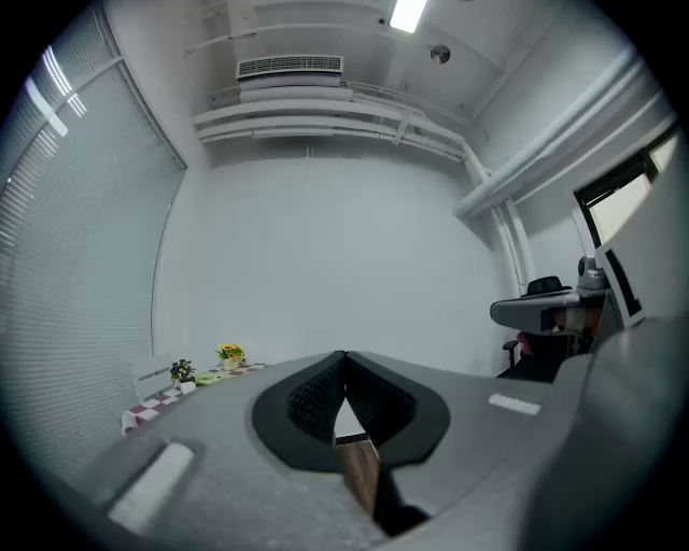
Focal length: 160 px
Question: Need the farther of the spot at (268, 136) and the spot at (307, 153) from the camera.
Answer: The spot at (307, 153).

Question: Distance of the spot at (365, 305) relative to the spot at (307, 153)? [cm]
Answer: 160.2cm.

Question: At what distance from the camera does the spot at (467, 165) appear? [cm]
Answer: 139.2cm.

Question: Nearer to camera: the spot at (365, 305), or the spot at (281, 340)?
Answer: The spot at (281, 340).

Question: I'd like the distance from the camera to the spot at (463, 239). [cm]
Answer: 151.4cm.

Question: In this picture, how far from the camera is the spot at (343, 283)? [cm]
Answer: 118.8cm.

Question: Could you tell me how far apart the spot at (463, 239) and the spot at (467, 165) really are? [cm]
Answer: 89.9cm.

